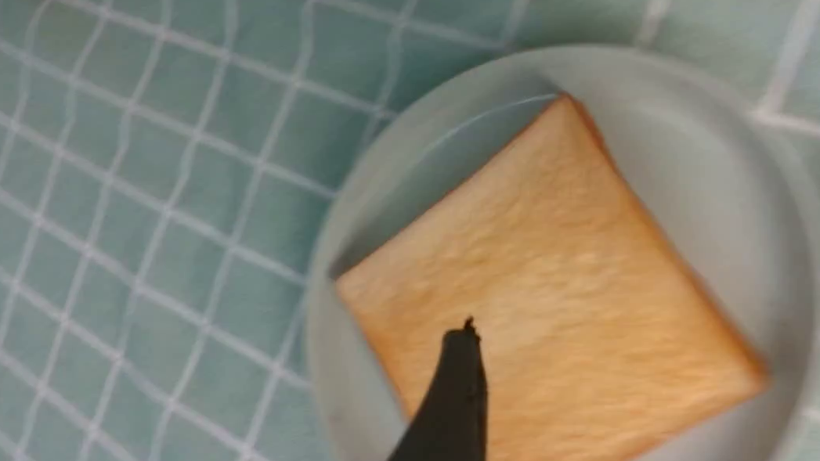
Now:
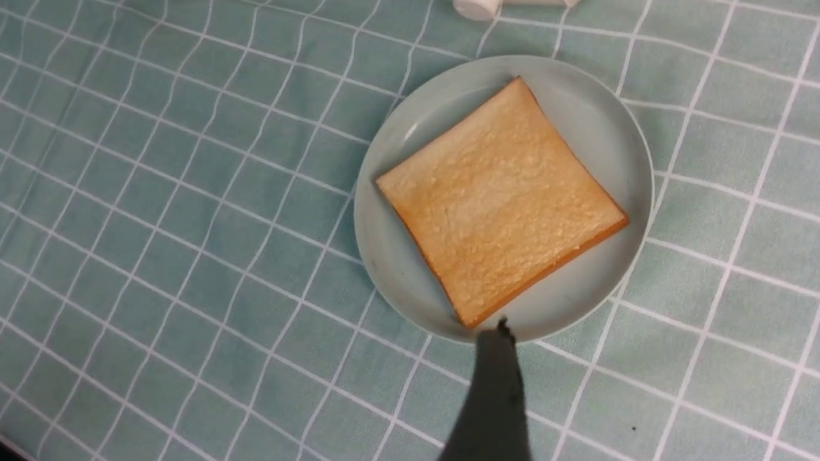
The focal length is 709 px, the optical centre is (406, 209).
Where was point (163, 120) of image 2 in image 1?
[64, 152]
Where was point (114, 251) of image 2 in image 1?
[21, 351]
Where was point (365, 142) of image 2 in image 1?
[330, 193]
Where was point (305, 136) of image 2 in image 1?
[244, 182]
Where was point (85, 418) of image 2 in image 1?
out of view
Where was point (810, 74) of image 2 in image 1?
out of view
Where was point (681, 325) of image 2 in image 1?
out of view
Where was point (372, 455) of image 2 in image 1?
out of view
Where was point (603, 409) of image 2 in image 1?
out of view
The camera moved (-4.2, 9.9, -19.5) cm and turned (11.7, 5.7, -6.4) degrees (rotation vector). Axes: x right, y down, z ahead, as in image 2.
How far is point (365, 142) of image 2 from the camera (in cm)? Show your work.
In image 1: (330, 193)
Lens distortion: small
Without the rotation = (330, 193) rotated by (-11.7, -5.7, 6.4) degrees = (250, 327)
Shift in y = 327 - 142 = 185 px
Pixels from centre = 327 - 209 = 118 px
Depth = (focal length · move down - pixels from centre · move ahead) / shift = (709 · 9.9 - 118 · (-19.5)) / 185 = (7019.1 - (-2301)) / 185 = 9320.1 / 185 = 50.4 cm
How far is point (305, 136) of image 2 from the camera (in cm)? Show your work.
In image 1: (244, 182)
Lens distortion: small
Without the rotation = (244, 182) rotated by (-11.7, -5.7, 6.4) degrees = (161, 306)
Shift in y = 306 - 136 = 170 px
Pixels from centre = 306 - 209 = 97 px
Depth = (focal length · move down - pixels from centre · move ahead) / shift = (709 · 9.9 - 97 · (-19.5)) / 170 = (7019.1 - (-1891.5)) / 170 = 8910.6 / 170 = 52.4 cm
